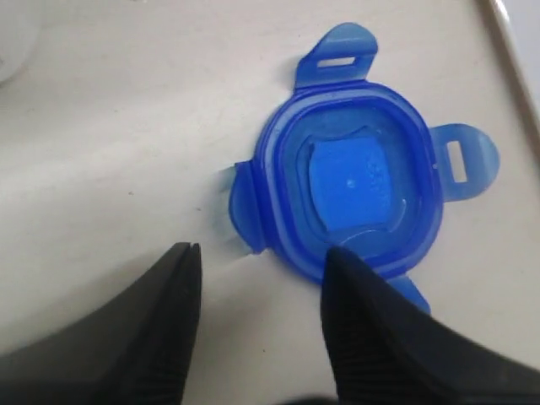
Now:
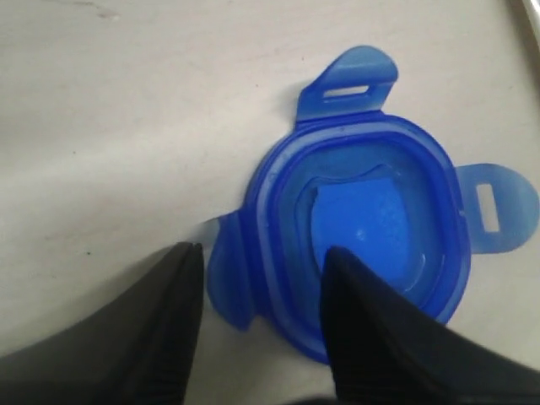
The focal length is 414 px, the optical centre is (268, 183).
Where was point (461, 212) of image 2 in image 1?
[434, 165]
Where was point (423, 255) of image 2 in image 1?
[403, 200]
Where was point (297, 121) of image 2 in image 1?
[296, 88]
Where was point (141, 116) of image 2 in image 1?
[166, 82]
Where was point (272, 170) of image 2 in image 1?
[277, 128]
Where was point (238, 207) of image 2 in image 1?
[249, 158]
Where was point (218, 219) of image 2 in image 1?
[235, 166]
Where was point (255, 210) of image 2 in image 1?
[263, 160]
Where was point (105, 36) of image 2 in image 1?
[135, 15]
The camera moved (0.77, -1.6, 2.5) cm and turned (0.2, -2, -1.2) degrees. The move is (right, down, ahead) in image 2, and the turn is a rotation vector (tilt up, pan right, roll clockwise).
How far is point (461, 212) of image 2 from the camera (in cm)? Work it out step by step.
Same point in image 1: (434, 165)
Lens distortion: small
Corrected for the turn = (434, 165) rotated by (-0.2, 2, 1.2) degrees = (451, 170)
Disparity in y = 170 - 212 = -42 px
Pixels from centre = 170 - 183 = -13 px
Depth = (focal length * move down - pixels from centre * move ahead) / disparity = (414 * (-1.6) - (-13) * 2.5) / (-42) = (-662.4 - (-32.5)) / (-42) = -629.9 / (-42) = 15.0 cm
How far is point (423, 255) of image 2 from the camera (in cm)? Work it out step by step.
Same point in image 1: (403, 200)
Lens distortion: small
Corrected for the turn = (403, 200) rotated by (-0.2, 2, 1.2) degrees = (419, 205)
Disparity in y = 205 - 255 = -50 px
Pixels from centre = 205 - 183 = 22 px
Depth = (focal length * move down - pixels from centre * move ahead) / disparity = (414 * (-1.6) - 22 * 2.5) / (-50) = (-662.4 - 55) / (-50) = -717.4 / (-50) = 14.3 cm
